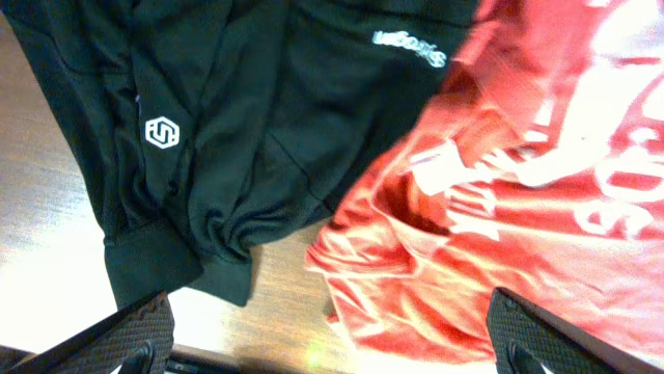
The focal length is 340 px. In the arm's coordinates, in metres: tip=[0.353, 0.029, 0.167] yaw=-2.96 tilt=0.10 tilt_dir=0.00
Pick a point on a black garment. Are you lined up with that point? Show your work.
Black garment: pixel (292, 92)
Spot straight below the gripper: (354, 139)
Gap right in the image: about -0.044 m
Gap up in the image: about 0.031 m
Image right, in the arm's axes = (cos(yaw), sin(yaw)) = (cos(-2.96), sin(-2.96)) = (-0.984, -0.181)
Image up, in the arm's axes = (-sin(yaw), cos(yaw)) = (0.181, -0.984)
Move = gap right * image right + gap up * image up = -0.044 * (-0.984, -0.181) + 0.031 * (0.181, -0.984) = (0.049, -0.023) m
Goal = tip + move = (0.353, 0.029) + (0.049, -0.023) = (0.402, 0.006) m
Length of the move = sqrt(0.049^2 + (-0.023)^2) = 0.054 m
Lined up (within 0.02 m)? 0.054 >= 0.02, so no
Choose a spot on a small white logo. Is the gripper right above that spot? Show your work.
Small white logo: pixel (162, 130)
Spot straight below the gripper: (354, 139)
Gap right in the image: about -0.139 m
Gap up in the image: about 0.004 m
Image right, in the arm's axes = (cos(yaw), sin(yaw)) = (cos(-2.96), sin(-2.96)) = (-0.984, -0.181)
Image up, in the arm's axes = (-sin(yaw), cos(yaw)) = (0.181, -0.984)
Move = gap right * image right + gap up * image up = -0.139 * (-0.984, -0.181) + 0.004 * (0.181, -0.984) = (0.138, 0.021) m
Goal = tip + move = (0.353, 0.029) + (0.138, 0.021) = (0.491, 0.050) m
Length of the move = sqrt(0.138^2 + 0.021^2) = 0.140 m
Lined up (within 0.02 m)? 0.140 >= 0.02, so no
